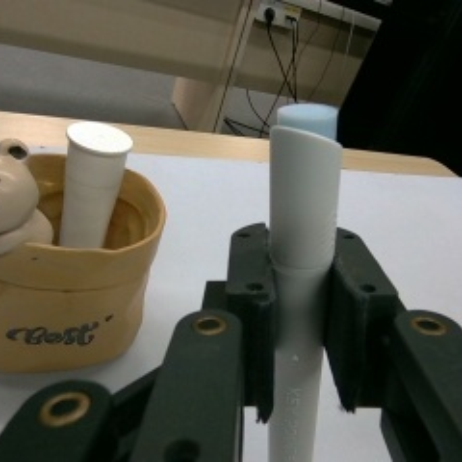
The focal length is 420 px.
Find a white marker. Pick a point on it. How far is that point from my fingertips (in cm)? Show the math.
Where the fingertips would meet: pixel (292, 259), depth: about 11.4 cm
White marker: pixel (101, 145), depth: about 17.1 cm
Ahead = object depth - fingertip depth = 17.1 - 11.4 = 5.7 cm
Right of the fingertips: about -7.4 cm
Down from the fingertips: about -4.3 cm
Straight-line distance = sqrt(ahead^2 + right^2 + down^2) = sqrt(5.7^2 + (-7.4)^2 + (-4.3)^2) = 10.3 cm
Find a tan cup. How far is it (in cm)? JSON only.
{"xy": [47, 303], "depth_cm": 15.7}
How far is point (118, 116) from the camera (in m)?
1.870
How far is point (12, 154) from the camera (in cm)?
13.7
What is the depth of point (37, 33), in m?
1.332
